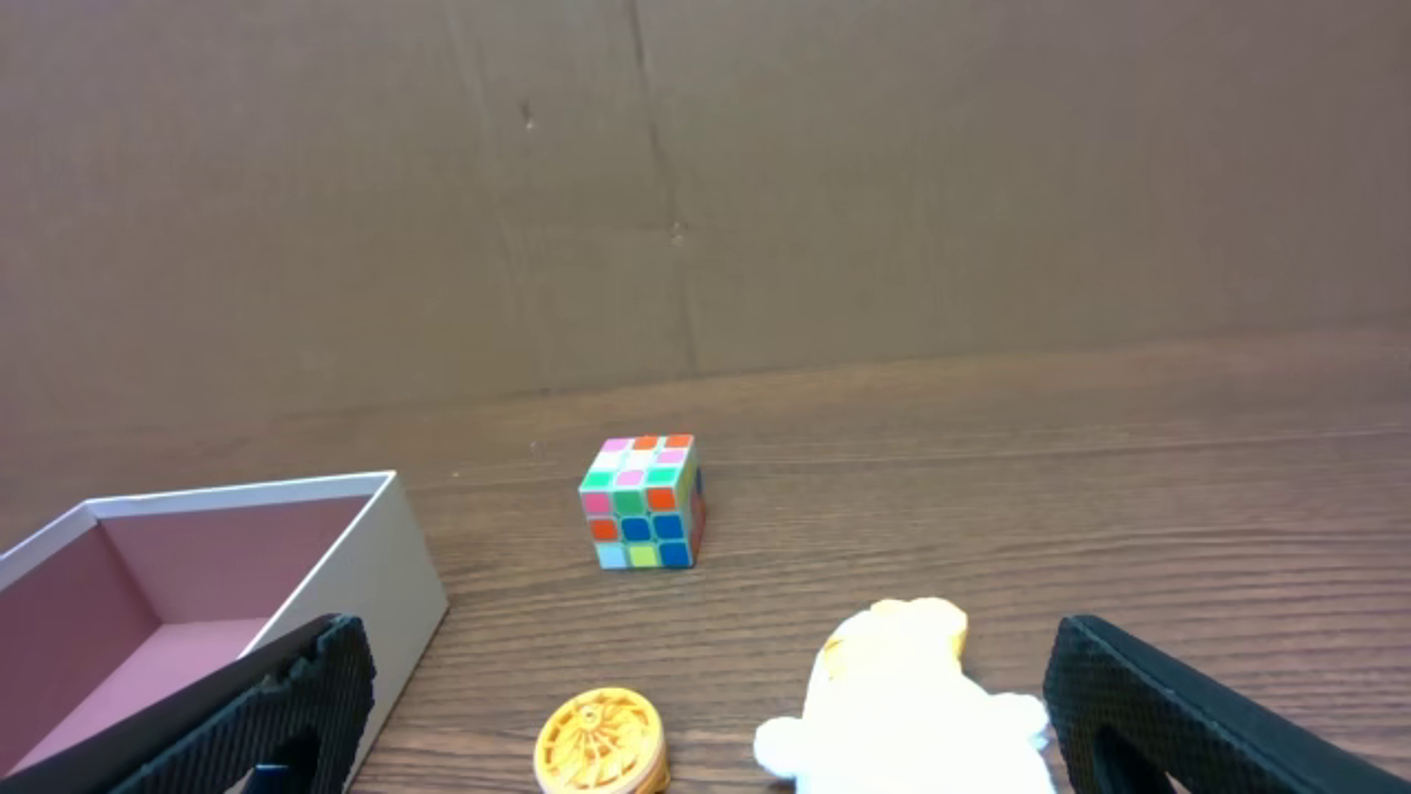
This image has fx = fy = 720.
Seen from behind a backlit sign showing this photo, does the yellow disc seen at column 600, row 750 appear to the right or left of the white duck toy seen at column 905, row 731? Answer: Right
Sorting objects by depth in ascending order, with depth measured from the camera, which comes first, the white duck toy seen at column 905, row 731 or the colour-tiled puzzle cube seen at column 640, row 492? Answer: The white duck toy
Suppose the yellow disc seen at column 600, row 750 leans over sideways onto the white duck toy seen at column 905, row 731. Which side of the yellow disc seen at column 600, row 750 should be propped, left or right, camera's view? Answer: Right
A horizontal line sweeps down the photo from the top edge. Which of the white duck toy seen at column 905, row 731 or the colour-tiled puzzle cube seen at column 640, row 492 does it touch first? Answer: The colour-tiled puzzle cube
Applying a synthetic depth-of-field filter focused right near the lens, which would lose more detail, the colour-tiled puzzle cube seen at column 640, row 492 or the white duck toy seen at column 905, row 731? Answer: The colour-tiled puzzle cube
